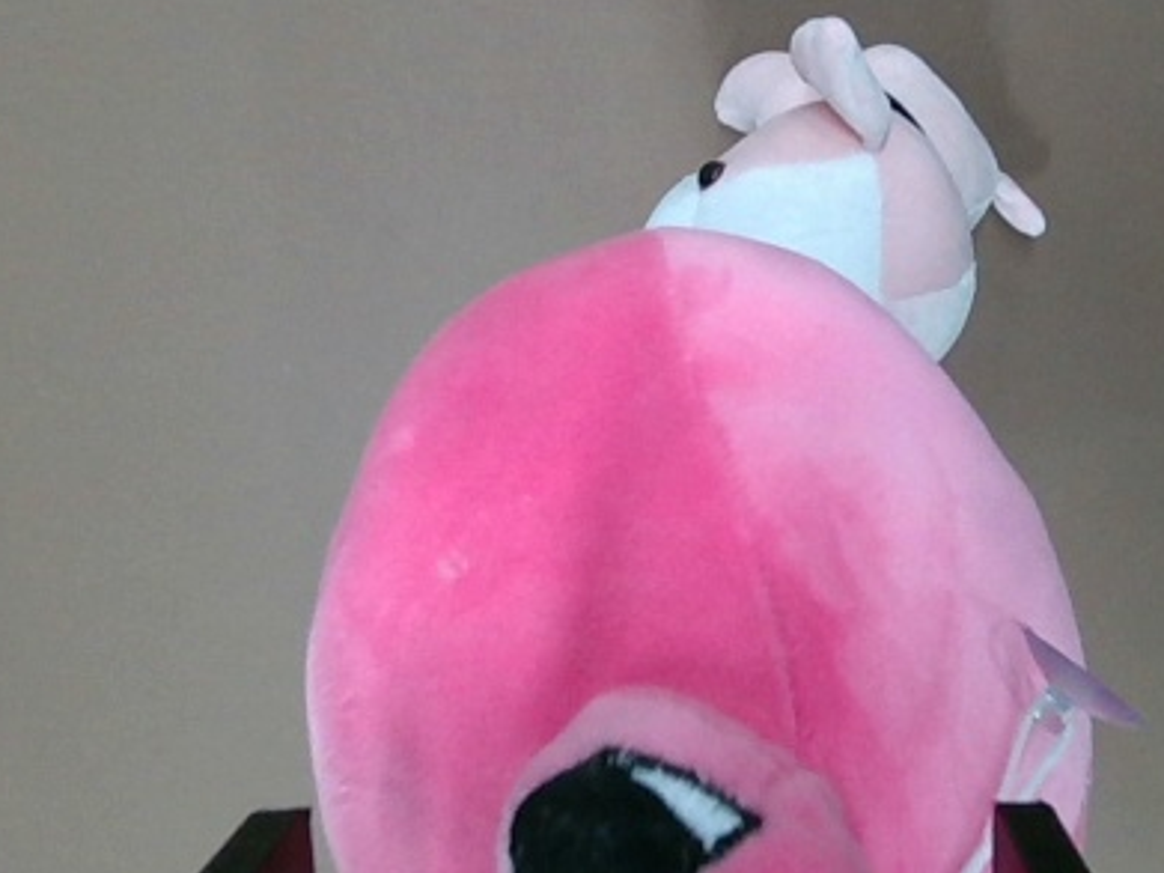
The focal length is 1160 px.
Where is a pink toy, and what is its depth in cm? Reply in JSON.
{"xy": [695, 659], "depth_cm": 15.5}
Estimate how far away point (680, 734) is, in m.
0.140
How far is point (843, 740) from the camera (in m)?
0.154
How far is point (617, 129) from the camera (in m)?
0.505
